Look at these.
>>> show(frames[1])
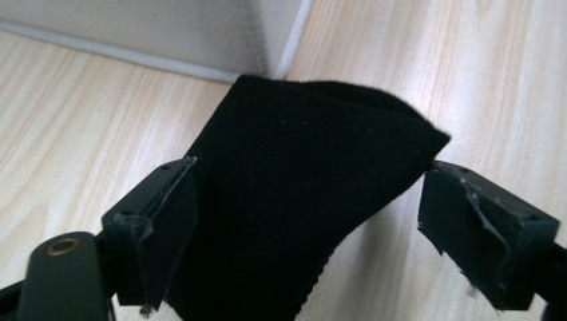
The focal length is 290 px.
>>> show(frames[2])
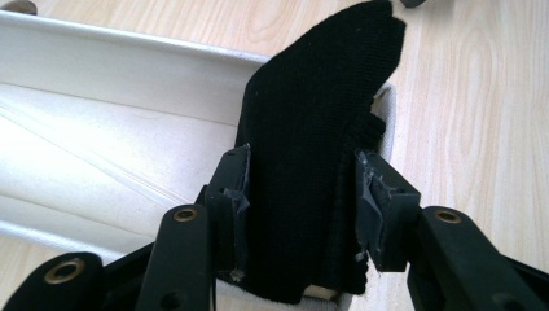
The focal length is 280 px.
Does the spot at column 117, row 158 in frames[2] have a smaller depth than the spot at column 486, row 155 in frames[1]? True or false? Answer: False.
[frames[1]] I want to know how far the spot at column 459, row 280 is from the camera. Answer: 4.6 in.
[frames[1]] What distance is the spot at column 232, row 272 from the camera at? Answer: 3.9 in.
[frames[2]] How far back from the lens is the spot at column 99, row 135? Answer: 9.4 in.
